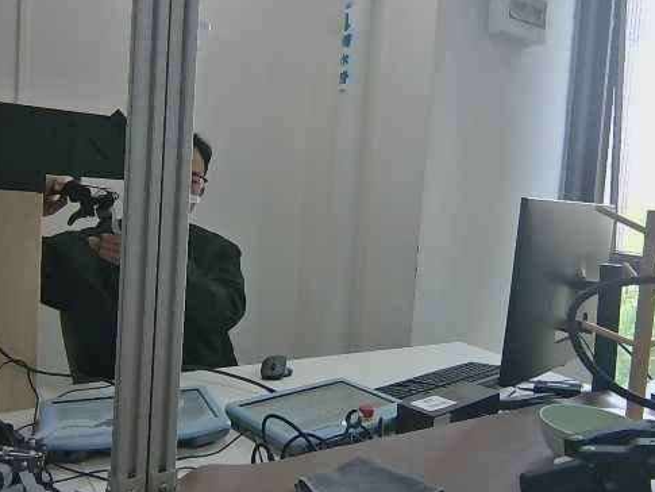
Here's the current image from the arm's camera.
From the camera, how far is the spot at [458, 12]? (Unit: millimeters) 2501 mm.
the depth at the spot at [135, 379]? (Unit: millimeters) 647 mm.
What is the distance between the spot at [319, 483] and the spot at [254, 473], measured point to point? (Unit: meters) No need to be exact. 0.08 m.
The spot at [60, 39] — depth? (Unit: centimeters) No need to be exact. 229 cm.
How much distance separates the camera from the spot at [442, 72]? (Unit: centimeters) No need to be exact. 248 cm.
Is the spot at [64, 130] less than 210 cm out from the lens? Yes.
